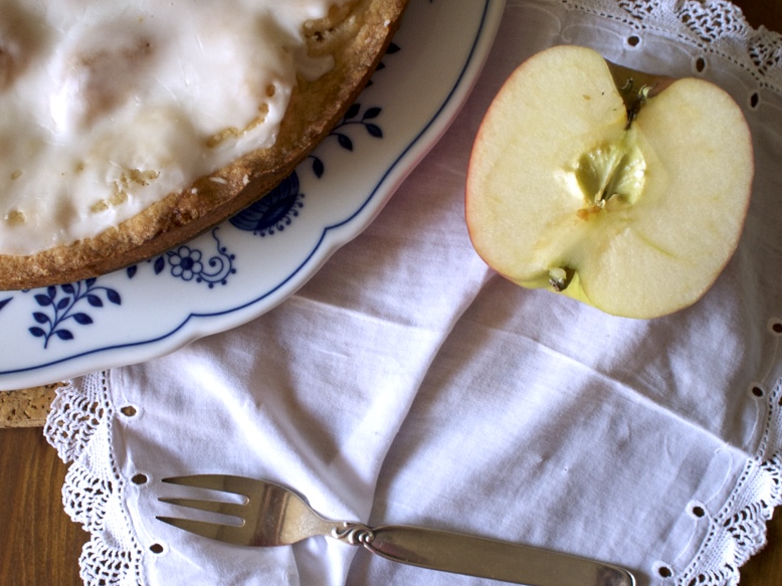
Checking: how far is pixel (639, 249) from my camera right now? Somewhere near 30.6 centimeters.
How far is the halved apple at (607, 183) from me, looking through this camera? 30.5 centimeters or so.
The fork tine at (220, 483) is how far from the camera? Approximately 32.8 centimeters.
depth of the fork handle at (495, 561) I'd say 32.7 centimeters.
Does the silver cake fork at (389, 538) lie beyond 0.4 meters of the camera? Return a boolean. False
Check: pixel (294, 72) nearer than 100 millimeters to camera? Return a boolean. False
